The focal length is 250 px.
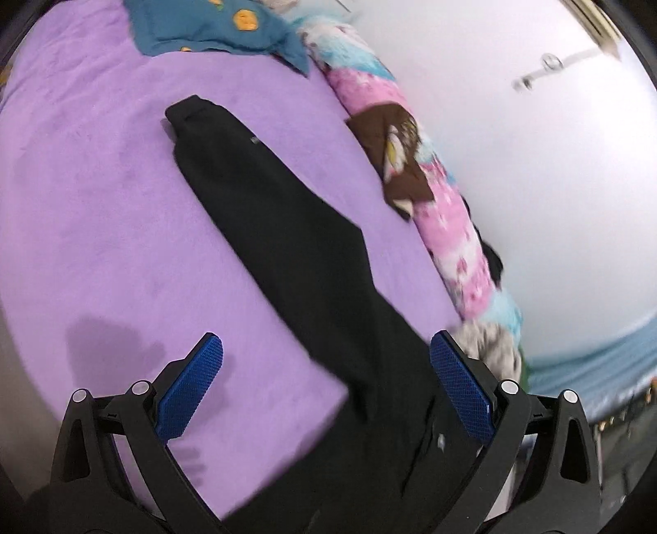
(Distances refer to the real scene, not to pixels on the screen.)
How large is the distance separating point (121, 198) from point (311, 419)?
1.223 ft

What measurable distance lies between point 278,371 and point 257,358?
0.111 ft

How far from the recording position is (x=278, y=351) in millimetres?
311

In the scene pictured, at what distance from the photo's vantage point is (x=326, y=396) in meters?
0.336

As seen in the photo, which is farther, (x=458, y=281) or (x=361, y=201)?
(x=458, y=281)

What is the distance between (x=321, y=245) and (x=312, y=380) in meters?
0.208

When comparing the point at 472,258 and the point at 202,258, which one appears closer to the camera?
the point at 202,258

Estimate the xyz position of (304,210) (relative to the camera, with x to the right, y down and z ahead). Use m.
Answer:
(-0.036, -0.096, 0.411)

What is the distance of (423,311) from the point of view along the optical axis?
27.44 inches

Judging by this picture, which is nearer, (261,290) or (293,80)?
(261,290)

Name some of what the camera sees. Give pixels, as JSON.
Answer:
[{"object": "bed", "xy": [102, 214]}, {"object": "blue pillow", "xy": [205, 24]}]

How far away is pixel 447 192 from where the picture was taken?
966 millimetres

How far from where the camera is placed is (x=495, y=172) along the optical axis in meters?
0.951

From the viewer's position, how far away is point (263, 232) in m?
0.346

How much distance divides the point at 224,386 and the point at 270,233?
0.214m

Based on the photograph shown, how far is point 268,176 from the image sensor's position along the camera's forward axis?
1.220 ft

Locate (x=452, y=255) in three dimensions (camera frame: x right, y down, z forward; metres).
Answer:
(0.491, -0.053, 0.895)

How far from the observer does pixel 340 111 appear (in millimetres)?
803
